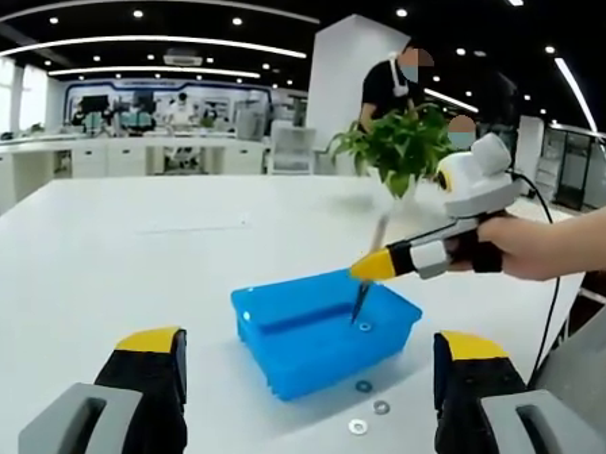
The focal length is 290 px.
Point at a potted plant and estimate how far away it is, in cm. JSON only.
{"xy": [403, 146], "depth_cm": 69.9}
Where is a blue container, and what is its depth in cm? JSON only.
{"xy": [295, 329], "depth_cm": 29.8}
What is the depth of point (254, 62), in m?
4.88
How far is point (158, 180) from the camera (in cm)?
93.6
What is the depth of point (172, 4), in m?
2.96
